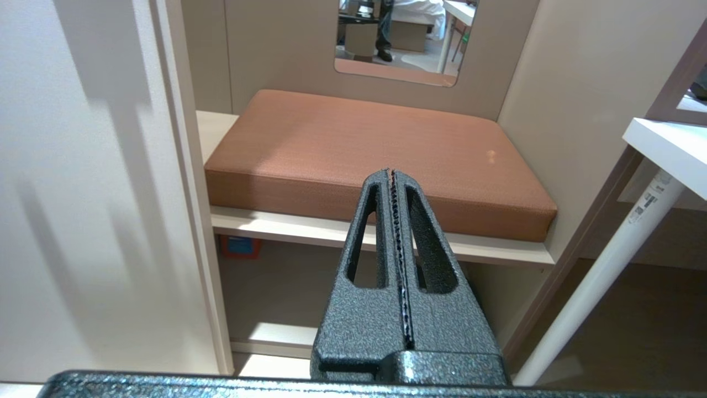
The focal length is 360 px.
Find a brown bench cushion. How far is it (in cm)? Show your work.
Location: (305, 144)
Opposite edges: (219, 144), (538, 181)
Apparent size = sqrt((538 - 219)^2 + (181 - 144)^2) = 321 px
Actual size: about 64.3 cm
Depth = focal length * actual size / apparent size = 360 * 64.3 / 321 = 72.1 cm
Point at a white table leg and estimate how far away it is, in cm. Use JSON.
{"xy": [450, 20], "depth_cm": 87.5}
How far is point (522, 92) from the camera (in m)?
0.86
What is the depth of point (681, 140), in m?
0.44
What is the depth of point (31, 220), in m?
0.51
